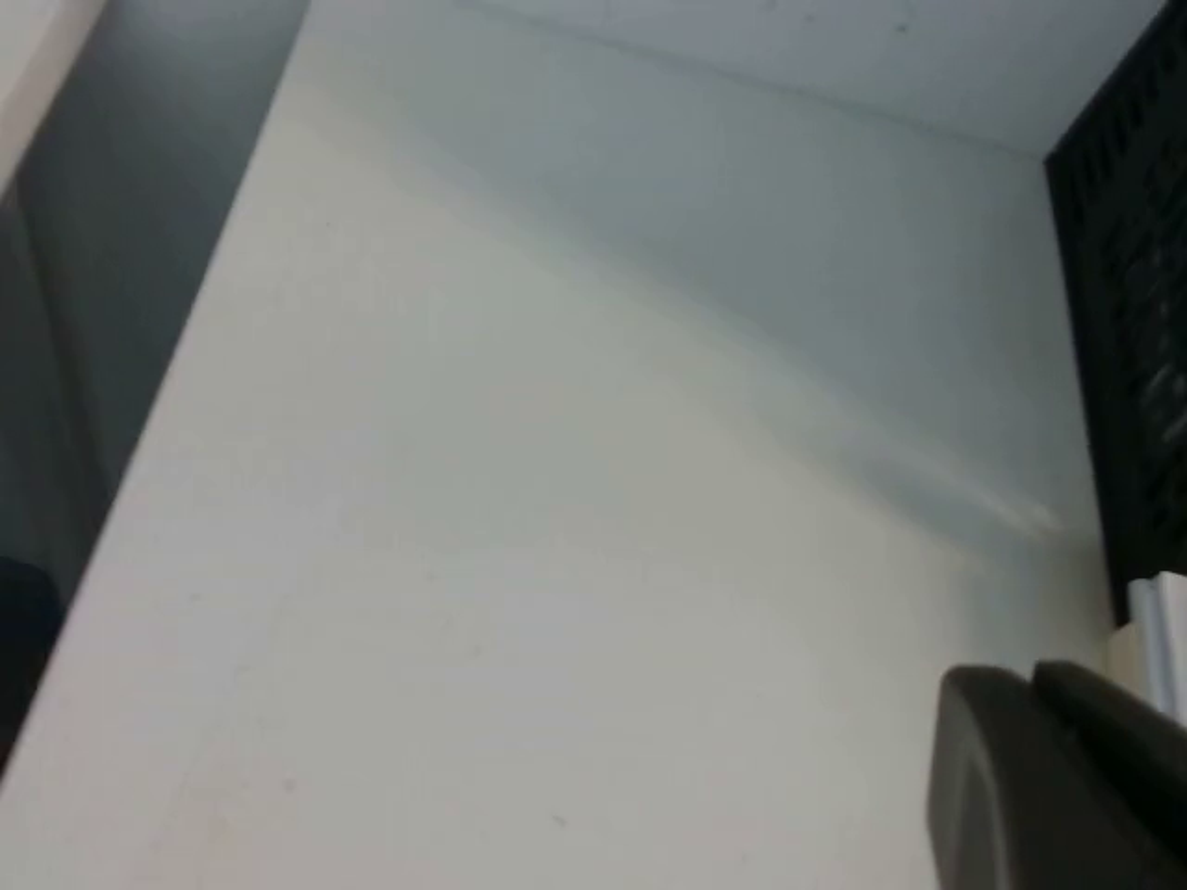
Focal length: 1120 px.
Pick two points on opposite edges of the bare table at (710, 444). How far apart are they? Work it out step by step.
True size ≈ 38.6 cm
Opposite edges: (141, 444), (1085, 444)
Size in pixels = 1085 - 141 = 944 px
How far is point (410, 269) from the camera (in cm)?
46.1
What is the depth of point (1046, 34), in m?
0.543
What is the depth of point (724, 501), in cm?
43.2
